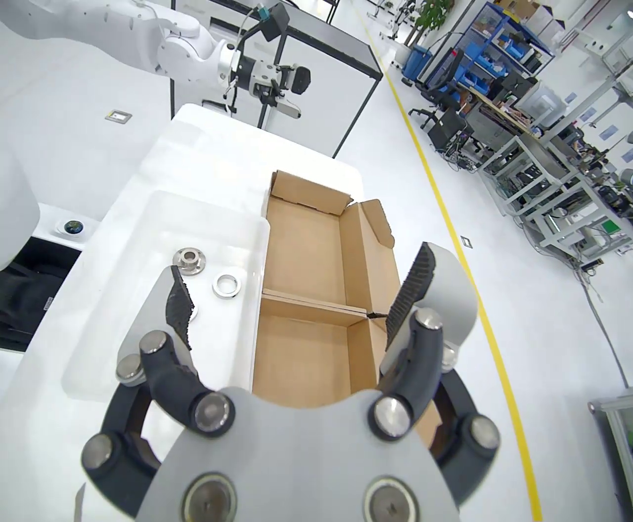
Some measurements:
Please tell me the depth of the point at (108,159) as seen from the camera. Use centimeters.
128.6
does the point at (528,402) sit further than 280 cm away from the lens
No.
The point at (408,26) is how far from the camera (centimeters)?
519.4
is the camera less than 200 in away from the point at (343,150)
Yes.
